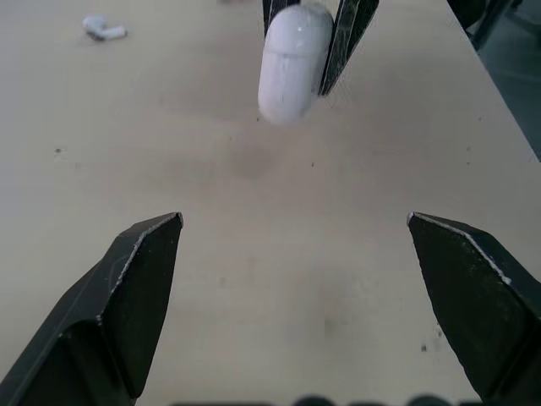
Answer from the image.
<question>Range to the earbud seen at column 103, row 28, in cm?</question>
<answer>Somewhere near 24.7 cm.</answer>
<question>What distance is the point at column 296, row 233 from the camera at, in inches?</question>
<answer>The depth is 6.2 in.</answer>
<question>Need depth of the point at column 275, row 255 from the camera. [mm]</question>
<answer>That's 150 mm.</answer>
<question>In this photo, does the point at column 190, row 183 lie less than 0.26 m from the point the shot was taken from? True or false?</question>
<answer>true</answer>
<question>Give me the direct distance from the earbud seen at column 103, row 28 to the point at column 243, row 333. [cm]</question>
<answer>Looks like 24.7 cm.</answer>
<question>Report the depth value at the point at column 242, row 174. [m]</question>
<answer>It's 0.176 m away.</answer>
